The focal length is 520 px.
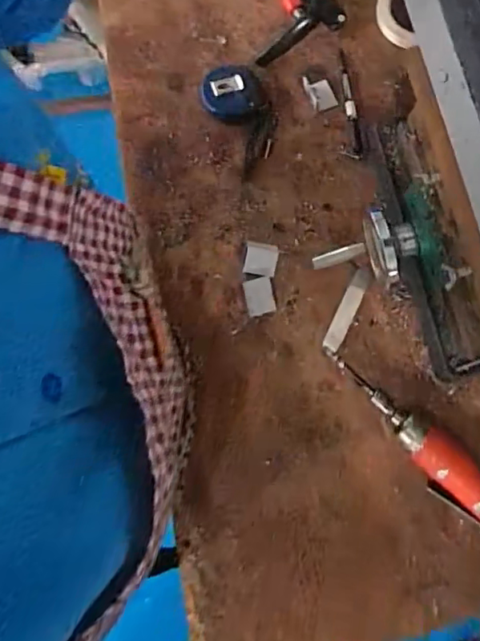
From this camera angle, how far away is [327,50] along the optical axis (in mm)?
590

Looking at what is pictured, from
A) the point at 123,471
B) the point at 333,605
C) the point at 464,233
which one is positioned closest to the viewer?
the point at 123,471

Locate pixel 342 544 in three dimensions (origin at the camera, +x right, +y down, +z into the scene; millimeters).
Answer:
(111, 218, 591)

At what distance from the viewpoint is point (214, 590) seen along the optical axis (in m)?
0.605

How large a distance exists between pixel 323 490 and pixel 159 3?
61.0cm

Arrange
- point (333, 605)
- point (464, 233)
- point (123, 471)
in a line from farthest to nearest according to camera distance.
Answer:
point (333, 605) → point (464, 233) → point (123, 471)

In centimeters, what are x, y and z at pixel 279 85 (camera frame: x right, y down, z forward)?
(4.5, -28.7, 59.8)

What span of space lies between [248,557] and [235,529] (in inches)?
1.08

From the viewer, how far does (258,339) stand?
0.612 metres

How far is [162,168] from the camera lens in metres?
0.620

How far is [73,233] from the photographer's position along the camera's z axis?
0.952ft

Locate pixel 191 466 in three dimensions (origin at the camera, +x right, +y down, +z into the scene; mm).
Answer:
(-43, 143, 624)

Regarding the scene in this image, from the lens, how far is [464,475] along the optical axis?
552mm

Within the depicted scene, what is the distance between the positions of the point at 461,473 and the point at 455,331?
0.141 m

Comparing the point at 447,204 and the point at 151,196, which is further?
the point at 151,196

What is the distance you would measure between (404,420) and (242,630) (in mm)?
248

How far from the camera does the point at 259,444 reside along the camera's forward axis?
612 millimetres

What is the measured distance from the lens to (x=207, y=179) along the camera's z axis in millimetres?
616

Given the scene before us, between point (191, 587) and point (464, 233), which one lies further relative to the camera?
point (191, 587)

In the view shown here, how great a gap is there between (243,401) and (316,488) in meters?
0.118

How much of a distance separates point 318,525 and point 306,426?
9.3 cm

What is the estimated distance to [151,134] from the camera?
2.043ft

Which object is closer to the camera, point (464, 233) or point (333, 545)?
point (464, 233)
